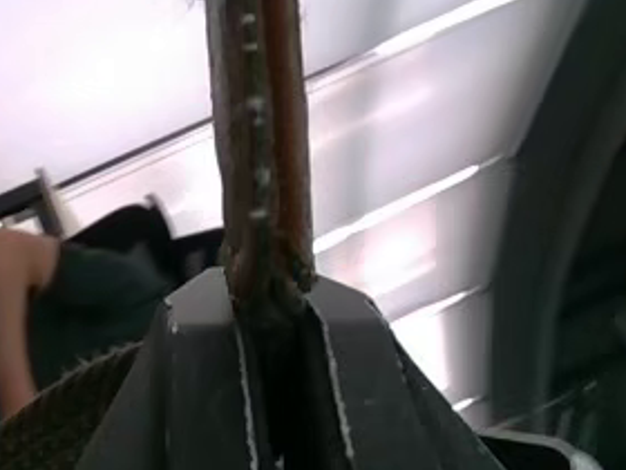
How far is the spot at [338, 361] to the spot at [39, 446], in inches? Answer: about 1.9 inches
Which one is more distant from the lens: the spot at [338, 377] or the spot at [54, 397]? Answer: the spot at [54, 397]
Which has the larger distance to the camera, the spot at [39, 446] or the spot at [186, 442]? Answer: the spot at [39, 446]
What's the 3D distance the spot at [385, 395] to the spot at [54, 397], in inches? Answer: about 2.0 inches
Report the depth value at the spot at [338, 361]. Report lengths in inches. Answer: about 2.9 inches
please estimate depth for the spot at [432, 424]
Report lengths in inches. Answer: about 2.8 inches
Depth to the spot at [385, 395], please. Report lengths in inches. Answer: about 2.8 inches
